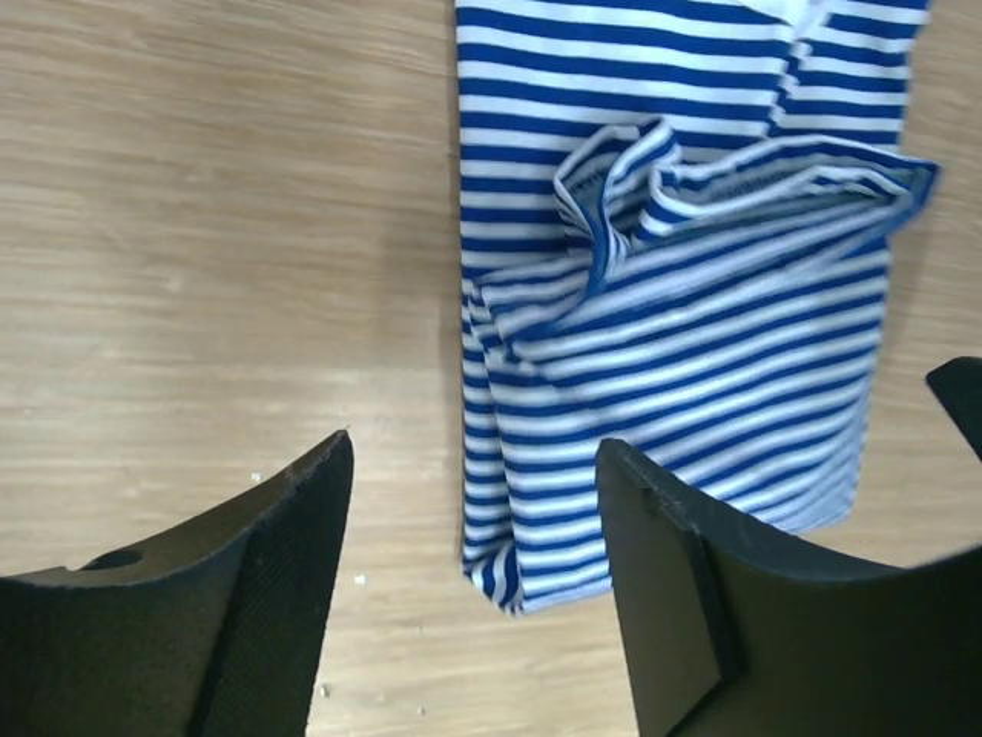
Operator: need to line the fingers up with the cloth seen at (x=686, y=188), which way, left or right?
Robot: right
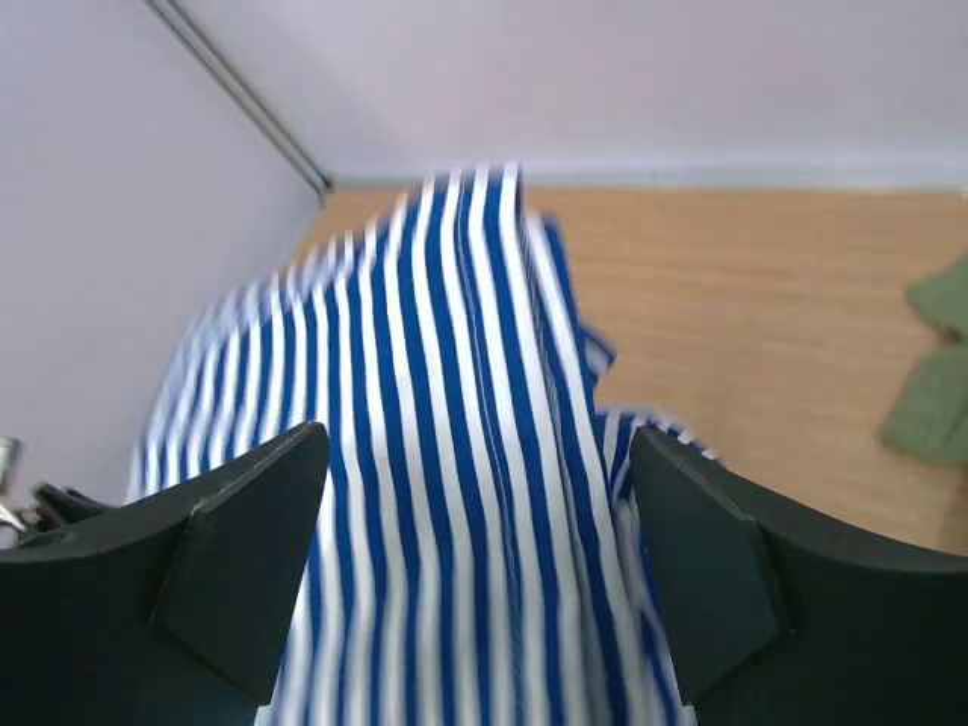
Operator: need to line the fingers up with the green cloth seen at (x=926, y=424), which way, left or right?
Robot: right
